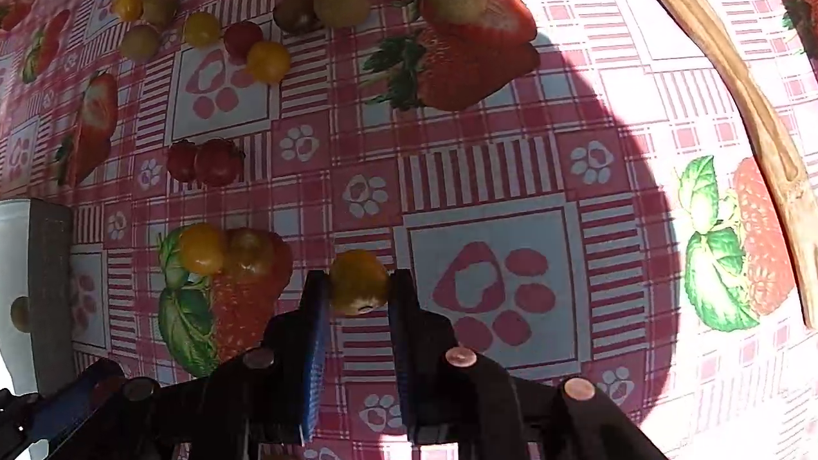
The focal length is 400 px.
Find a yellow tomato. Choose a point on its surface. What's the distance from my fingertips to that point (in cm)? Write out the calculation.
Where the fingertips would meet: at (359, 293), depth ≈ 12.9 cm
Yellow tomato: at (357, 282), depth ≈ 11.9 cm
Ahead = object depth - fingertip depth = 11.9 - 12.9 = -1.0 cm
Right of the fingertips ≈ -0.1 cm
Down from the fingertips ≈ -0.6 cm
Straight-line distance = √(ahead² + right² + down²) = √((-1.0)² + (-0.1)² + (-0.6)²) = 1.2 cm
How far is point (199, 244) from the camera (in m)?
0.164
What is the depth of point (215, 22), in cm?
20.4
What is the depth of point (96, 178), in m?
0.223
